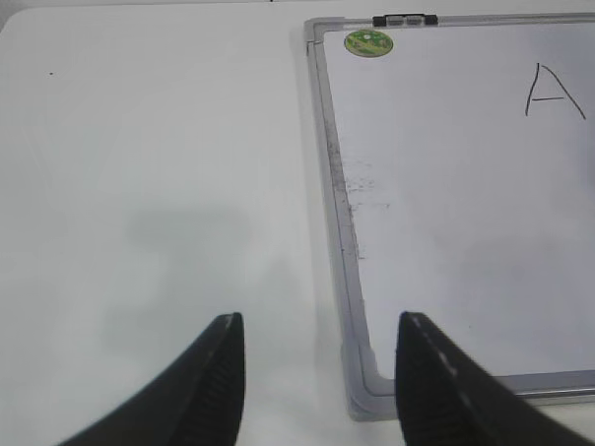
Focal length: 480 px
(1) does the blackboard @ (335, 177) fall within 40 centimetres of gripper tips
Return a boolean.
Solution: True
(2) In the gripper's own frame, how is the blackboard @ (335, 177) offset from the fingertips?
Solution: 1.6 centimetres to the right, 3.7 centimetres down, 29.4 centimetres forward
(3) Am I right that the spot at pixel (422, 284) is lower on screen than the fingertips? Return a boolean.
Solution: False
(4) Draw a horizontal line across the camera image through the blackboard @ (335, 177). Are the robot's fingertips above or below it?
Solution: Below
